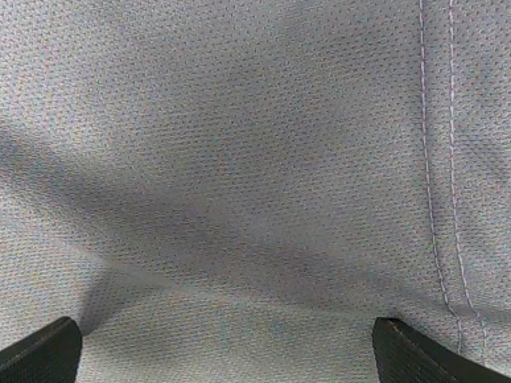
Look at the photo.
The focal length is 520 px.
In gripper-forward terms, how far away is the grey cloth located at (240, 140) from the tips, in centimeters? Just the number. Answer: 2.4
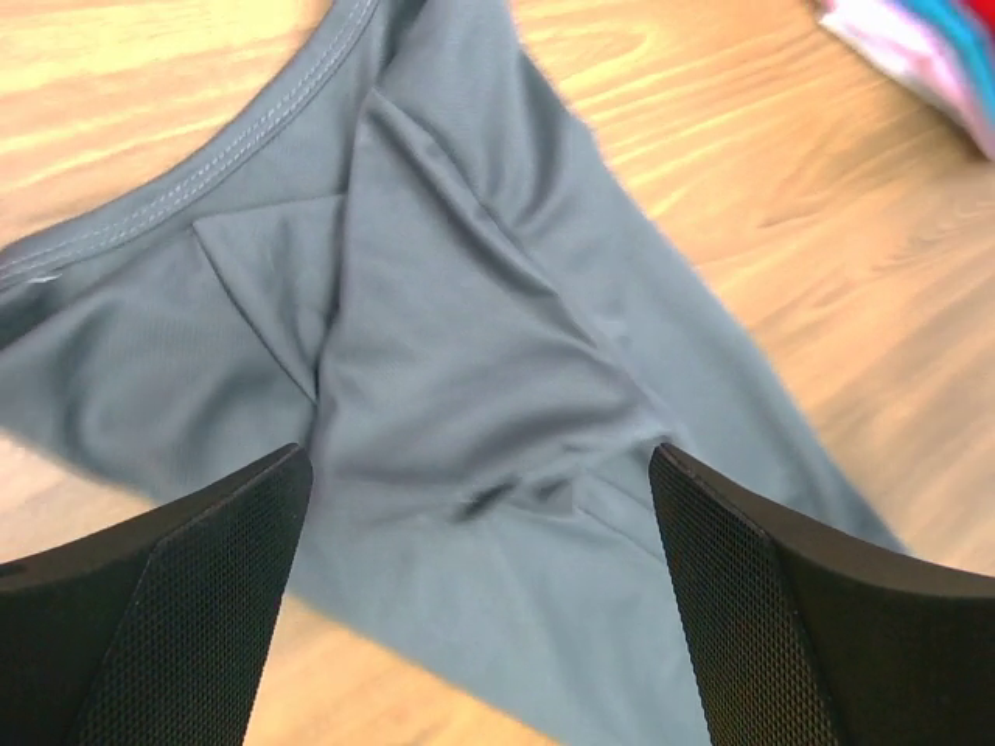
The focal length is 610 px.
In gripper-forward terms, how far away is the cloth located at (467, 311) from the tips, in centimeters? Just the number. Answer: 10.1
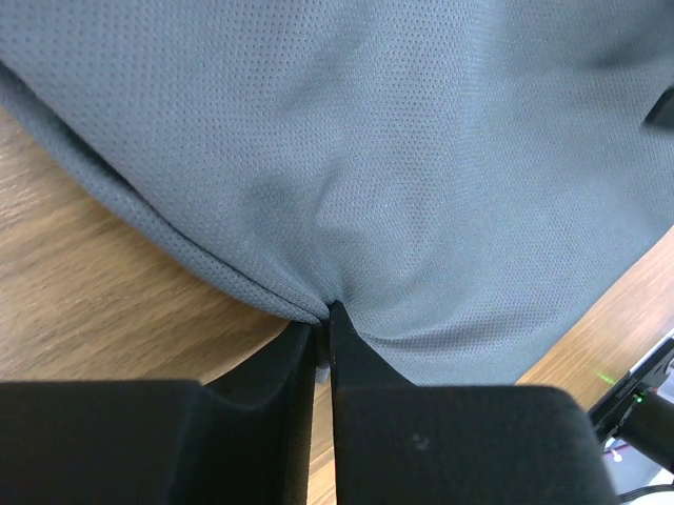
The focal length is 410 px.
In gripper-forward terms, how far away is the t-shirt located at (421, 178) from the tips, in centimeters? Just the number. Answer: 2.1
